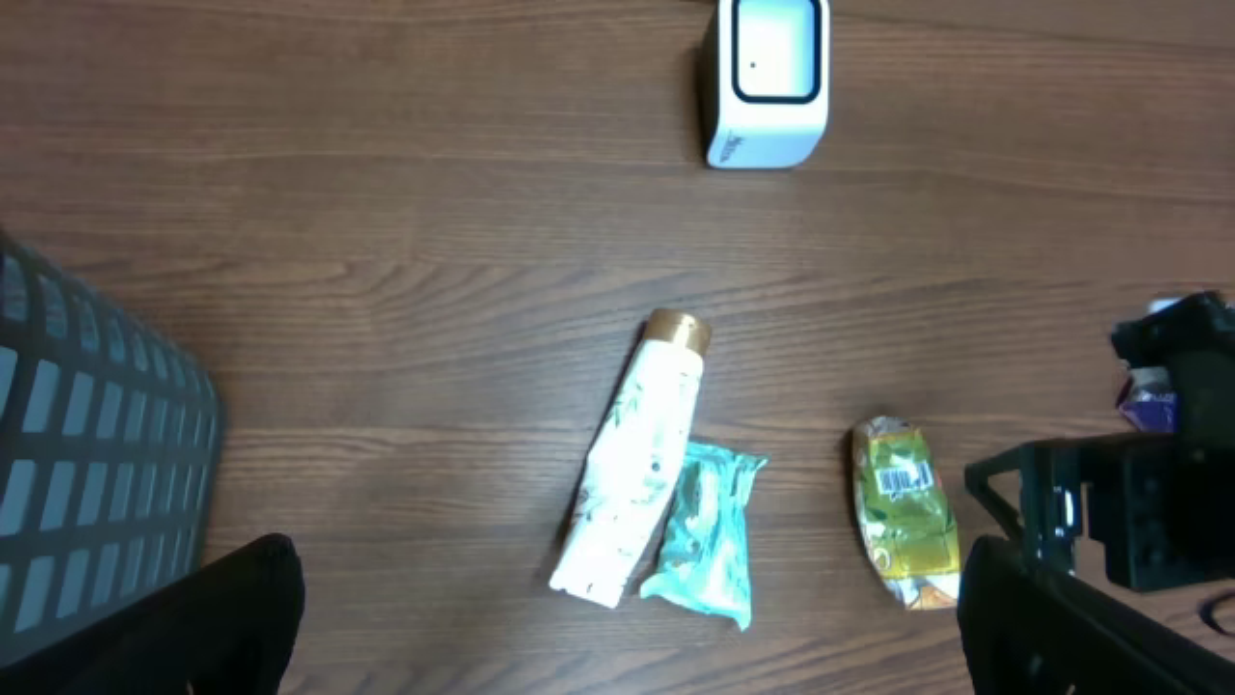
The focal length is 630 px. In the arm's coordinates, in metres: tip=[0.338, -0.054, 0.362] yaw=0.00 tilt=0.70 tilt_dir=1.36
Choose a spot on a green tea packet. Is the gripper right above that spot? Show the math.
Green tea packet: at (701, 580)
Where the gripper would land: (528, 508)
Offset right in the image: about 0.117 m
Offset up in the image: about -0.046 m
Image right, in the arm's axes = (cos(yaw), sin(yaw)) = (cos(0.00), sin(0.00)) = (1.000, 0.000)
Image up, in the arm's axes = (-sin(yaw), cos(yaw)) = (0.000, 1.000)
Move = offset right * image right + offset up * image up = 0.117 * (1.000, 0.000) + (-0.046) * (0.000, 1.000) = (0.117, -0.046) m
New position = tip + move = (0.338, -0.054) + (0.117, -0.046) = (0.455, -0.100) m
Distance to move = sqrt(0.117^2 + (-0.046)^2) = 0.126 m
Lined up (within 0.02 m)? 0.126 >= 0.02, so no
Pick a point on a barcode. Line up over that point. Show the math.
Barcode: at (911, 479)
Where the gripper would land: (528, 508)
Offset right in the image: about 0.263 m
Offset up in the image: about 0.022 m
Image right, in the arm's axes = (cos(yaw), sin(yaw)) = (cos(0.00), sin(0.00)) = (1.000, 0.000)
Image up, in the arm's axes = (-sin(yaw), cos(yaw)) = (0.000, 1.000)
Move = offset right * image right + offset up * image up = 0.263 * (1.000, 0.000) + 0.022 * (0.000, 1.000) = (0.263, 0.022) m
New position = tip + move = (0.338, -0.054) + (0.263, 0.022) = (0.601, -0.032) m
Distance to move = sqrt(0.263^2 + 0.022^2) = 0.264 m
Lined up to begin with (within 0.02 m)? 0.264 >= 0.02, so no
